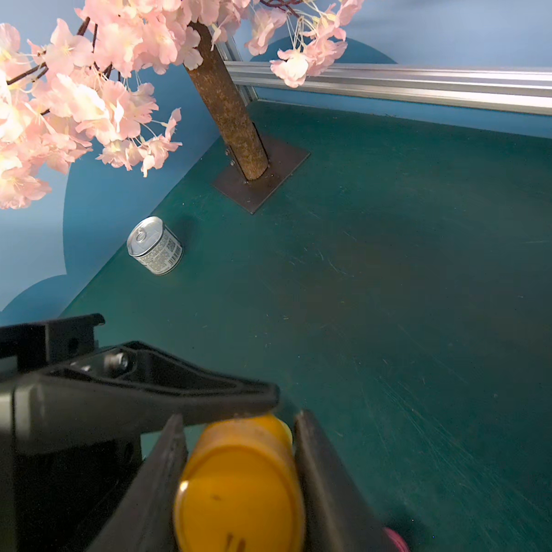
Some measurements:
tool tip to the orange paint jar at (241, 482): 2.5 cm
